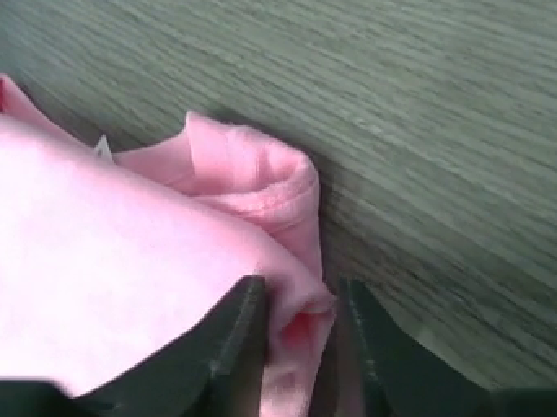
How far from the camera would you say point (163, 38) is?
I'd estimate 0.220 m.
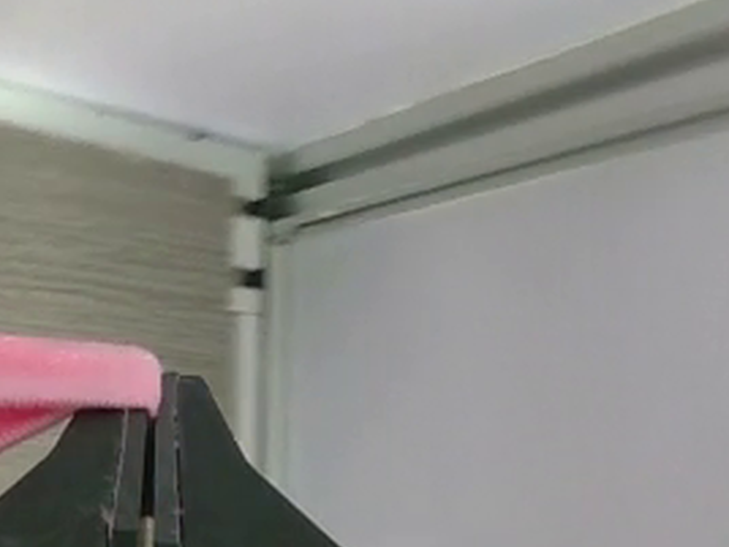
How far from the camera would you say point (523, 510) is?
I'd estimate 0.378 m.
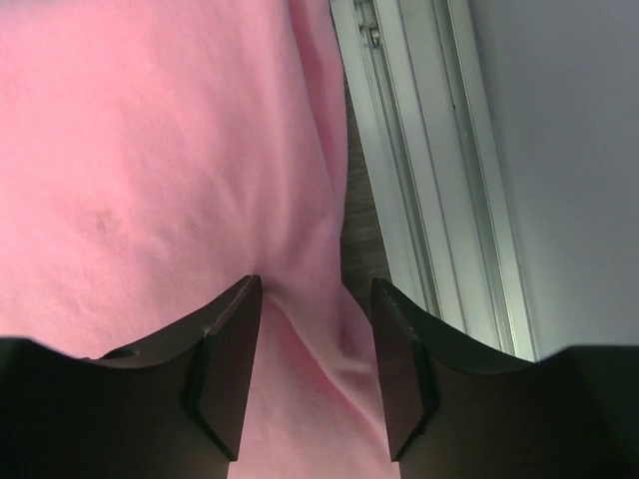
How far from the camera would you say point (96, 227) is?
I'd estimate 0.151 m.
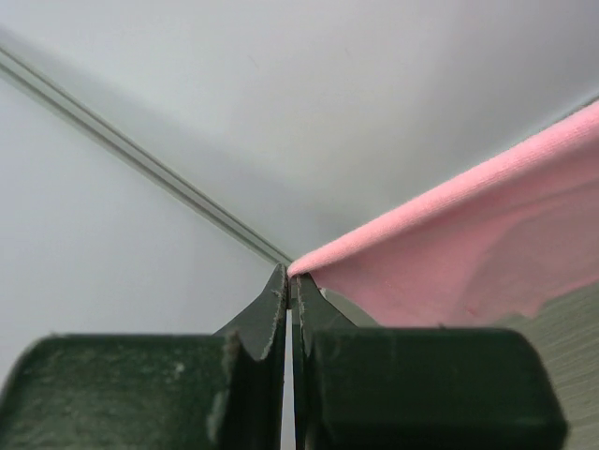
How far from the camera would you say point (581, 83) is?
I'd estimate 0.696 m.
